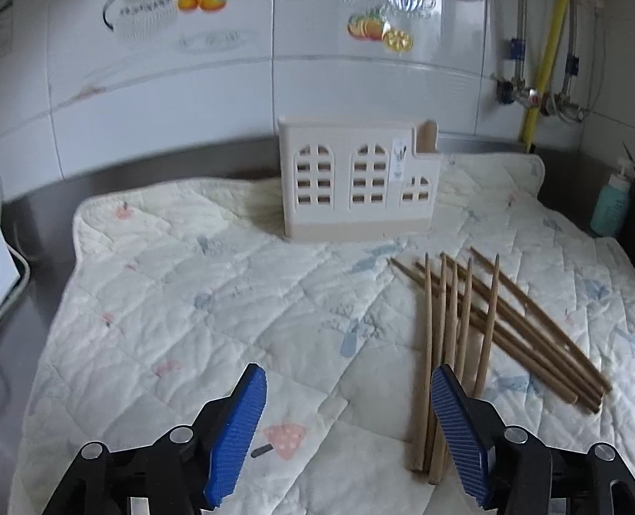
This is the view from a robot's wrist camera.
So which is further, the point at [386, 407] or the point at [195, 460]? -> the point at [386, 407]
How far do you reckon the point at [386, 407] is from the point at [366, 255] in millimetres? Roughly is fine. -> 196 millimetres
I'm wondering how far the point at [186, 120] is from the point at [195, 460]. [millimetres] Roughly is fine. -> 423 millimetres
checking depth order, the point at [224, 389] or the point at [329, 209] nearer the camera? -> the point at [224, 389]
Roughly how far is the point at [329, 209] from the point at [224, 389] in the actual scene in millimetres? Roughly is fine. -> 232 millimetres
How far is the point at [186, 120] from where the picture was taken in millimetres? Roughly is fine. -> 386 millimetres
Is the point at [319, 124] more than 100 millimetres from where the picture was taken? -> yep
